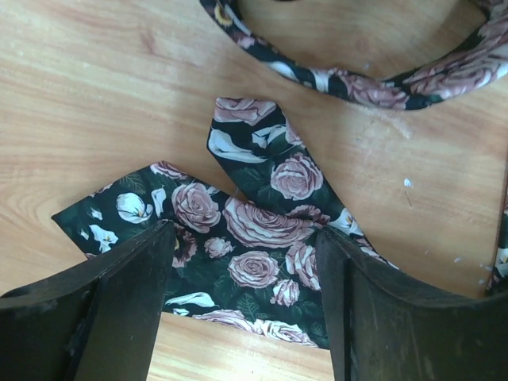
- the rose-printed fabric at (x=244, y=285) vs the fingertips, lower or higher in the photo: lower
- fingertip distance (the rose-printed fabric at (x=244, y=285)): 3.1 centimeters
